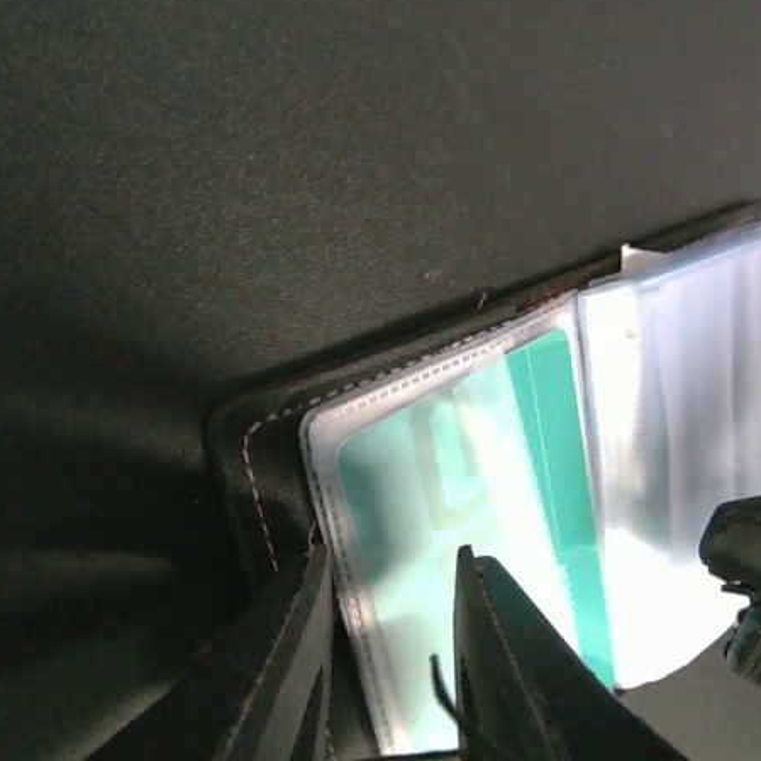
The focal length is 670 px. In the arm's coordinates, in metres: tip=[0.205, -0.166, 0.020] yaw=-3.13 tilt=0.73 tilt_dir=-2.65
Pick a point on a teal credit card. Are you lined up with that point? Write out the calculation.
Teal credit card: pixel (480, 465)
Spot straight below the gripper: (353, 565)
Offset right in the picture ≈ 0.025 m
Offset up in the picture ≈ 0.012 m
Picture right, in the arm's axes = (cos(yaw), sin(yaw)) = (cos(-3.13), sin(-3.13)) = (-1.000, -0.012)
Picture up, in the arm's axes = (-sin(yaw), cos(yaw)) = (0.012, -1.000)
Move = offset right × picture right + offset up × picture up = 0.025 × (-1.000, -0.012) + 0.012 × (0.012, -1.000) = (-0.025, -0.012) m
Target = tip + move = (0.205, -0.166) + (-0.025, -0.012) = (0.180, -0.178) m
Distance to move = √((-0.025)² + (-0.012)²) = 0.028 m
Lined up (within 0.02 m)? 0.028 ≥ 0.02, so no
